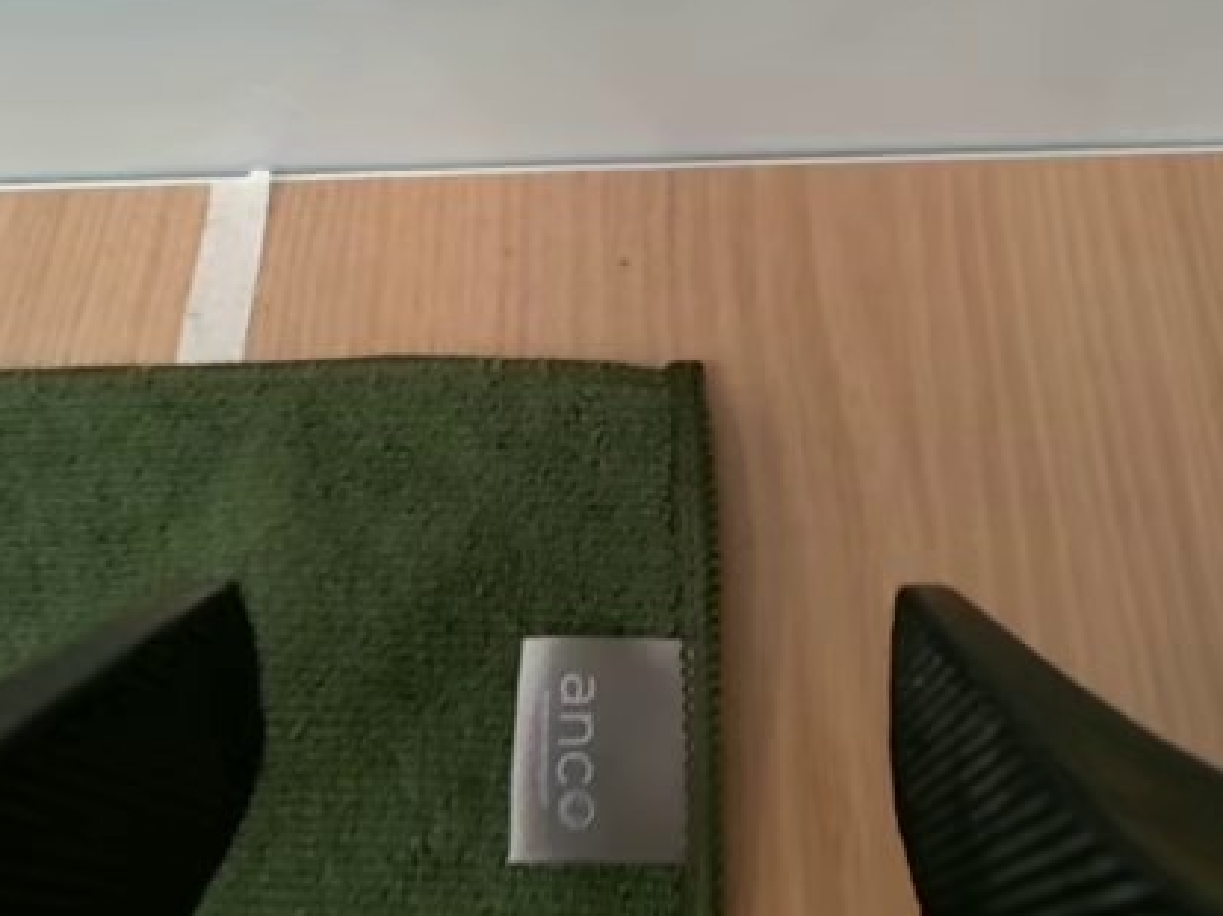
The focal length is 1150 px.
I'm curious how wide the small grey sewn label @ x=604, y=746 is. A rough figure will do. about 3 cm
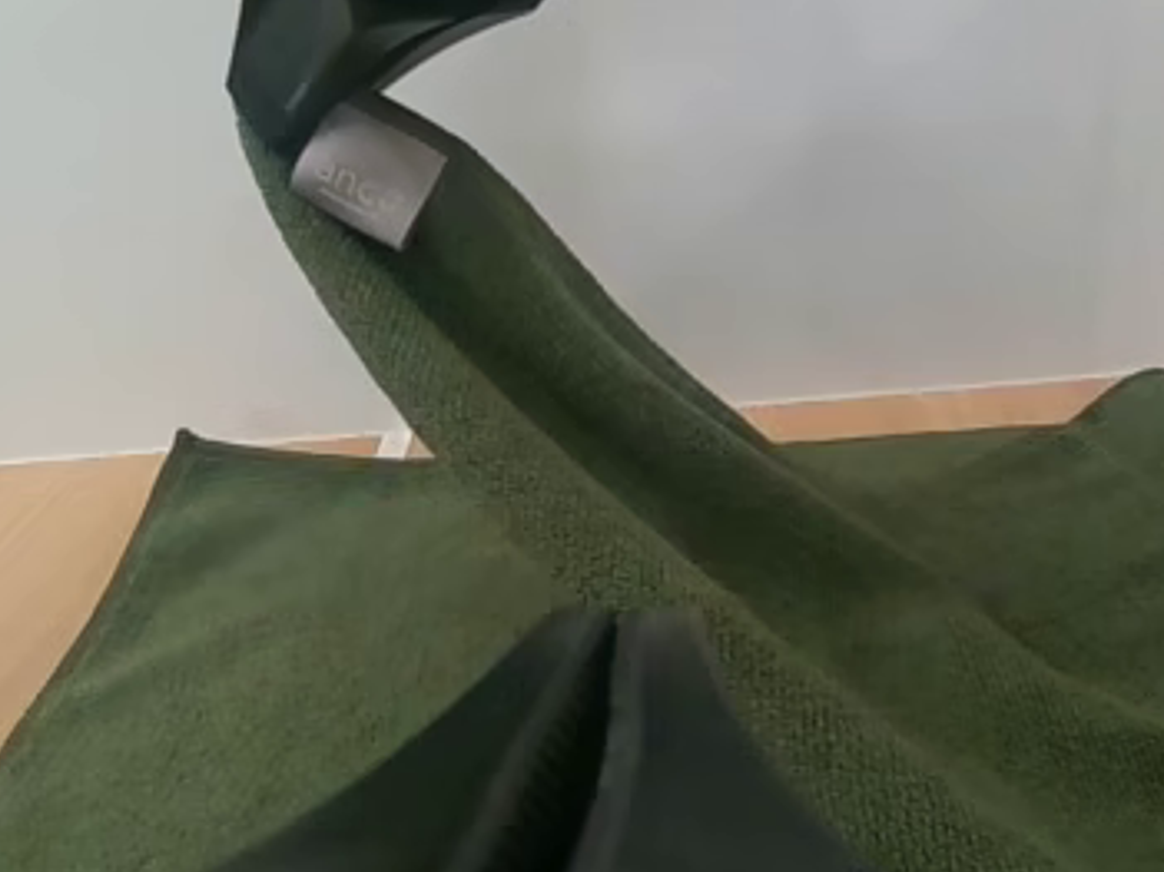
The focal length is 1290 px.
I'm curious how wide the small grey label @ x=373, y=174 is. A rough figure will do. about 3 cm
